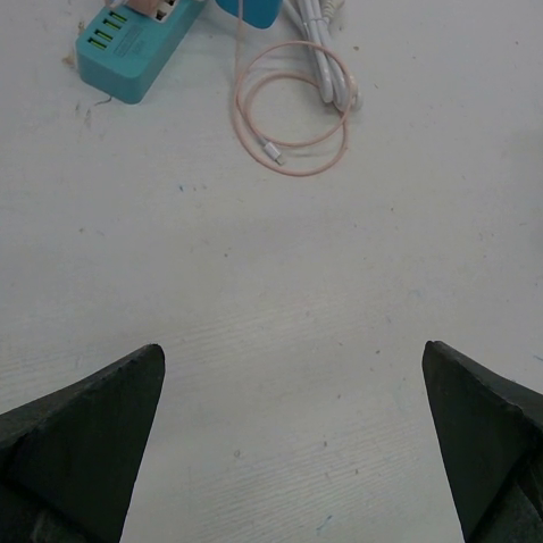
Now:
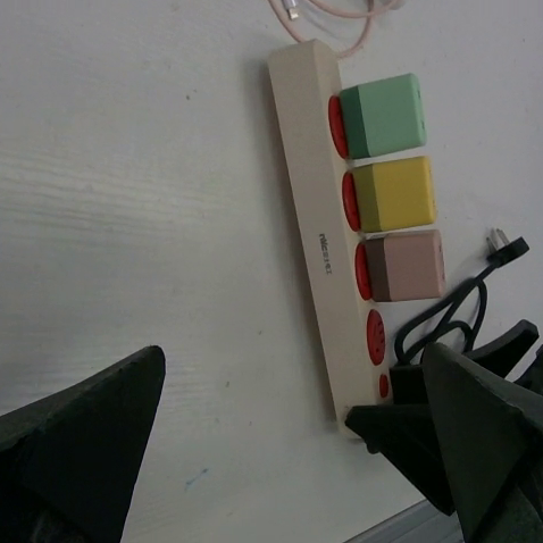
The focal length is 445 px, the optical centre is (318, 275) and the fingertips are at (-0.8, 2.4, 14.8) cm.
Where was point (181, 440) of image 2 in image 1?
[301, 497]
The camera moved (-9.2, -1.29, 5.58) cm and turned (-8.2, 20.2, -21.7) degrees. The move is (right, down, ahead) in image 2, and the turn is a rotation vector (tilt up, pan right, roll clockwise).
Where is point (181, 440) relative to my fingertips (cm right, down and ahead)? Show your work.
In image 1: (301, 497)
Lens distortion: small
Corrected for the turn = (301, 497) rotated by (8.2, -20.2, 21.7) degrees = (68, 389)
Shift in x = 68 - 181 = -113 px
Pixels from centre = 68 - 318 = -250 px
Depth = (focal length · move right - pixels from centre · move ahead) / shift = (445 · (-9.2) - (-250) · 5.58) / (-113) = (-4094 - (-1395)) / (-113) = -2699 / (-113) = 23.9 cm
Right of the camera = (x - centre x) · depth / focal length = (181 - 318) · 23.9 / 445 = -7.4 cm
Down from the camera = (y - centre y) · depth / focal length = (440 - 275) · 23.9 / 445 = 8.9 cm
Offset = (right, down, depth) - fingertips = (-7.4, 8.9, 23.9) - (-0.8, 2.4, 14.8) = (-6.6, 6.5, 9.1) cm
Would the fingertips close on that exact spot? no
